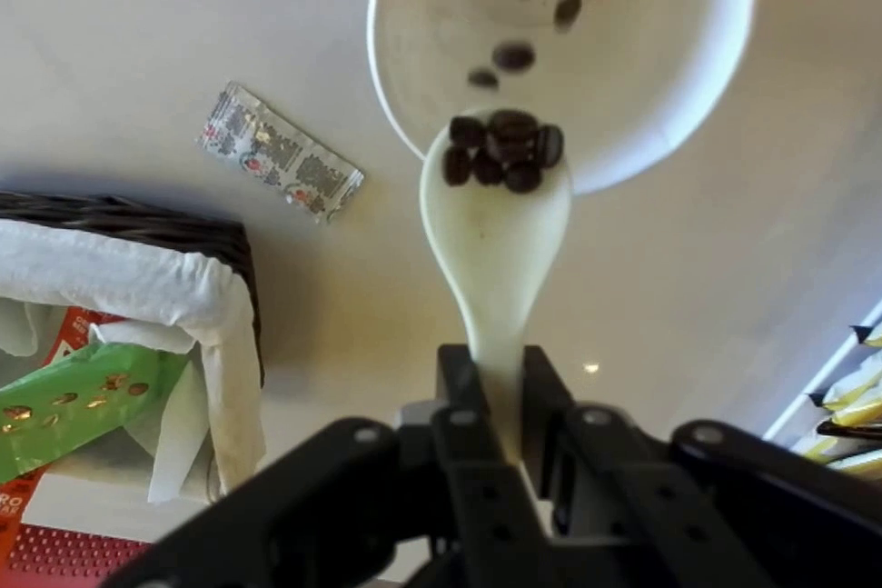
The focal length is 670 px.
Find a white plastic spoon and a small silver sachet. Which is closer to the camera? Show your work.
White plastic spoon: at (495, 242), depth ~ 15.6 cm
Small silver sachet: at (282, 153), depth ~ 31.4 cm
Comparison: 15.6 < 31.4
Closer to the camera: white plastic spoon
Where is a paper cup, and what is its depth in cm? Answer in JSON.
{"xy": [677, 114], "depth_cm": 17.5}
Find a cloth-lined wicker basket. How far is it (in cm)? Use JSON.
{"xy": [227, 296], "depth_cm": 29.2}
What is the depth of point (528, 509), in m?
0.094
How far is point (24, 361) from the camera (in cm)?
33.1
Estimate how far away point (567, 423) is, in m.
0.127
